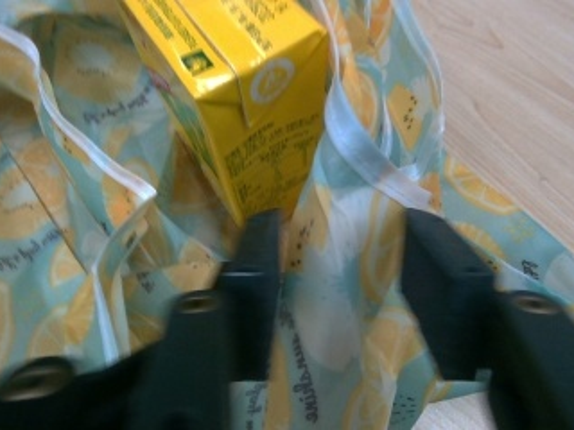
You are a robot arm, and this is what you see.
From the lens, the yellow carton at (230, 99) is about 10.2 cm away.
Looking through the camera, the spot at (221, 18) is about 10.2 cm away.
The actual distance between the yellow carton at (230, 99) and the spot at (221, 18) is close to 2.1 cm.
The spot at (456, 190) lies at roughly 18.8 cm from the camera.
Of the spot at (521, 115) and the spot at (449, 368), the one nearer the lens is the spot at (449, 368).
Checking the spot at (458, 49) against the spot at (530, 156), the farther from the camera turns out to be the spot at (458, 49).
